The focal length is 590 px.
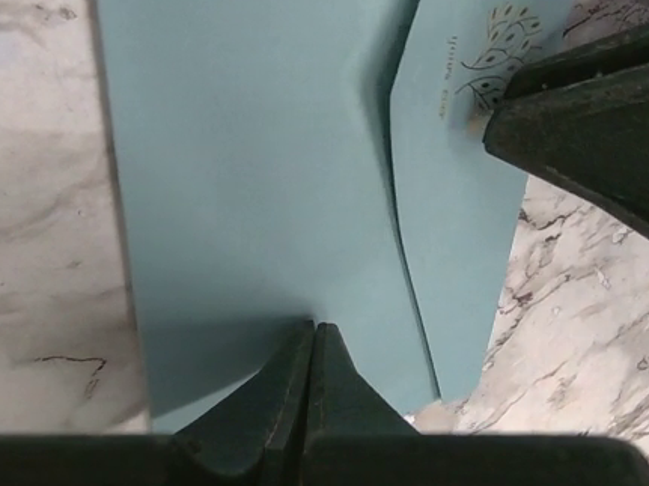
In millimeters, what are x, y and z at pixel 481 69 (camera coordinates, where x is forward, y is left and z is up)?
(139, -37, 41)

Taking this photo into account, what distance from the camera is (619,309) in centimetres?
23.7

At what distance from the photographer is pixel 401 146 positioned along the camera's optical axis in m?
0.137

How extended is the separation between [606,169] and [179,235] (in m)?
0.091

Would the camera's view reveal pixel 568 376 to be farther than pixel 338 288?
Yes

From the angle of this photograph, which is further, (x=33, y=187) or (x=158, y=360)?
(x=158, y=360)

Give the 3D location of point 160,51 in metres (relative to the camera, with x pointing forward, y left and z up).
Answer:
(0.103, 0.028, 0.033)

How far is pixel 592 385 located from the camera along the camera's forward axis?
25.9cm

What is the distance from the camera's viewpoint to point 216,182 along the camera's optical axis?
0.119 meters

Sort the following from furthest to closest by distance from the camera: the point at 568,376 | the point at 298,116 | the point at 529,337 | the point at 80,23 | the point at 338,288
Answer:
the point at 568,376 > the point at 529,337 > the point at 338,288 > the point at 298,116 > the point at 80,23

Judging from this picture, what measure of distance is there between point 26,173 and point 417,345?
117 mm

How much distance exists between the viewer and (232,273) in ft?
0.430

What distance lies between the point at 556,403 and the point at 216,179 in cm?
19.7

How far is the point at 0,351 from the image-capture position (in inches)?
4.54

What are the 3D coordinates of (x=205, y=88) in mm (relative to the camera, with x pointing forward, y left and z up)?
(110, 22, 28)

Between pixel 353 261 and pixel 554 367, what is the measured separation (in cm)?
12.9

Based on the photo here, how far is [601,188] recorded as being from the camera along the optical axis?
0.424 ft

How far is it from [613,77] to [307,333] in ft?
0.278

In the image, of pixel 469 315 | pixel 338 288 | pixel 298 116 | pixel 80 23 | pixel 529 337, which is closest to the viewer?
pixel 80 23

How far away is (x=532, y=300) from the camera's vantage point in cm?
20.1

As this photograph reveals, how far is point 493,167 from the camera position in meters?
0.157
